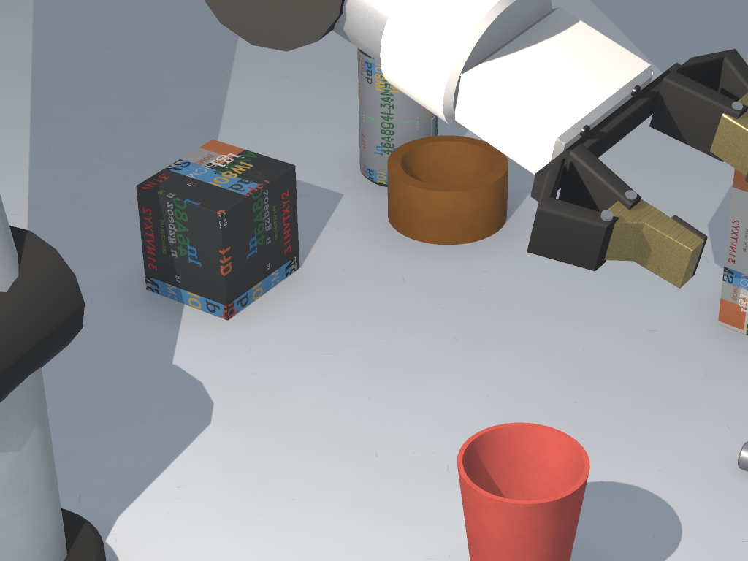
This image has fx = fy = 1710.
What distance is the box @ (219,228) from the camera at? Round it.
~1.2 meters.
What distance is pixel (383,117) from the camera at? Round it.
~1.4 meters.
What distance is pixel (361,42) from the camera at? Round it.
~0.7 meters.
What distance is pixel (262,226) from the camera at? Round it.
~1.3 meters.
What distance is pixel (429,177) from the camera at? Round it.
~1.4 meters.
What distance is pixel (559,272) from the camera at? Round it.
~1.3 meters.
How far is pixel (593,493) away from the box @ (219,228)? Round it.
~0.3 meters.
Is pixel (593,493) or pixel (486,323) the nearer one?
Pixel (593,493).
